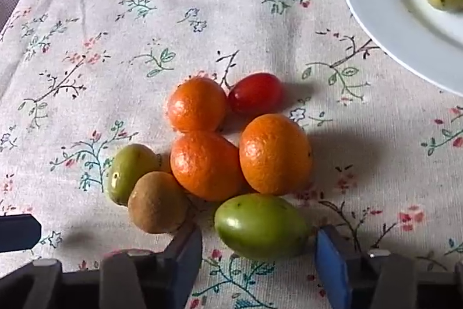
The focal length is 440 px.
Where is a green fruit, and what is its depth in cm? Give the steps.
Location: (262, 227)
Edge pixels: (257, 260), (268, 195)
Size in the image = √((268 − 257)² + (260 − 195)²) = 66 px
Physical size ≈ 2.2 cm
Depth = focal length × physical size / size in the image = 440 × 2.2 / 66 = 14.7 cm
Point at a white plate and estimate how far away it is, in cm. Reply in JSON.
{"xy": [378, 2], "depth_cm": 21.9}
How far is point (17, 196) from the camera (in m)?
0.235
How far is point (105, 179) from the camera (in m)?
0.223
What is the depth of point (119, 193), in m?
0.196
